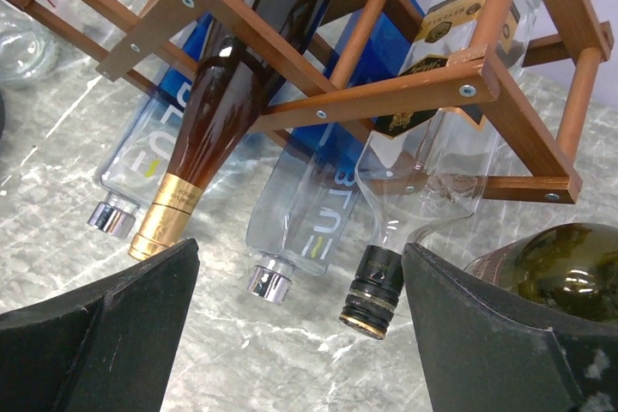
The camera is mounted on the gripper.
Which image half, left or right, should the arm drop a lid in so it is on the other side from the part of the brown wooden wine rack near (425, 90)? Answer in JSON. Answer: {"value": "left"}
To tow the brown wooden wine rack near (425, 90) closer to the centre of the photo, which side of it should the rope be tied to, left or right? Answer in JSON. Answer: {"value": "left"}
